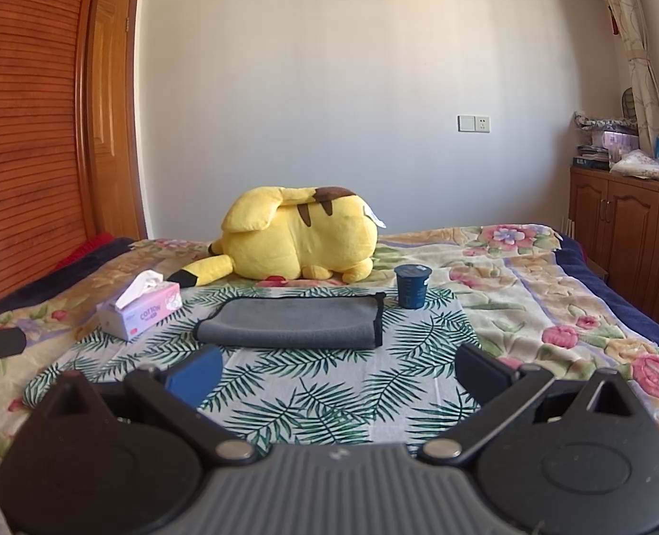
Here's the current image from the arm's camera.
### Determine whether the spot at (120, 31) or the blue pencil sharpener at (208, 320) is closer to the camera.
Not in view.

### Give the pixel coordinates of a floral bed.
(552, 294)

